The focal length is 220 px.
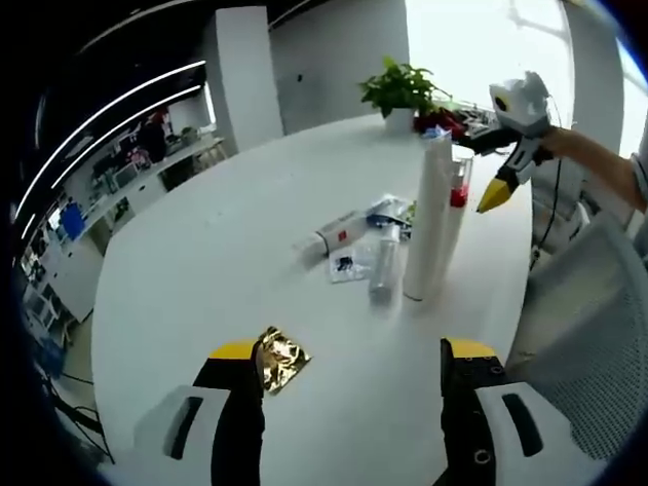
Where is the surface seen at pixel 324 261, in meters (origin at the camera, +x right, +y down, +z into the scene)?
(0.000, 0.026, 0.311)

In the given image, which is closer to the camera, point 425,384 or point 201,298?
point 425,384

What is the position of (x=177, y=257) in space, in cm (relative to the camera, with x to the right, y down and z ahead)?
(-31.5, 2.8, 38.6)

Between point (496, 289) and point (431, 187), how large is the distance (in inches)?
8.22

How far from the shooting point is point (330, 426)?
0.479 feet

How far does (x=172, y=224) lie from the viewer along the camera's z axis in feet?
1.69

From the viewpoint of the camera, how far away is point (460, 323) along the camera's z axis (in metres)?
0.20

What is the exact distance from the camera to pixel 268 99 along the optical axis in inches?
88.96

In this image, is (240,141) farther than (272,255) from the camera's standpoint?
Yes

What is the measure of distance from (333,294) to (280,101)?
331.9cm

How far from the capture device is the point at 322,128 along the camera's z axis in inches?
43.92

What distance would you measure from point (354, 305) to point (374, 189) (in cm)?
29.2

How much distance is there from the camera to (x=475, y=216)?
335mm

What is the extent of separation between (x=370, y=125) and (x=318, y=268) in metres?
1.05

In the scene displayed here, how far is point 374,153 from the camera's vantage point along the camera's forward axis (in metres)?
0.65

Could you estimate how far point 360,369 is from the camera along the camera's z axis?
0.614 feet

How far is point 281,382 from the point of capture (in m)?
0.19

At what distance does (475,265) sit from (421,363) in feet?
0.55

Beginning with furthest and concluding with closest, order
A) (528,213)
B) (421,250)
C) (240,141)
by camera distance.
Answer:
1. (240,141)
2. (528,213)
3. (421,250)

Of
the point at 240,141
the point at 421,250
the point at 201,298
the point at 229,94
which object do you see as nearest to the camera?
the point at 421,250

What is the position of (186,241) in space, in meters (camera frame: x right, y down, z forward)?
(-0.315, -0.005, 0.424)

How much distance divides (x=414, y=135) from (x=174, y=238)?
38.65 inches

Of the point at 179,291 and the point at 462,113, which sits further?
the point at 462,113
